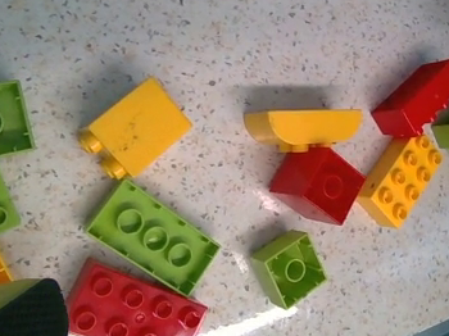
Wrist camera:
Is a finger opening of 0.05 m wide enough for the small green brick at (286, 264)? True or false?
true

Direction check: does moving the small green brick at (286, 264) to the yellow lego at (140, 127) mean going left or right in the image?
left

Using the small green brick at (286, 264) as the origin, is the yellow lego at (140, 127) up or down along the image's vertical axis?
up

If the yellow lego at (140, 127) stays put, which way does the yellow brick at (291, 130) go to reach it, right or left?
left

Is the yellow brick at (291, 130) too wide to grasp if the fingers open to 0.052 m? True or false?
false

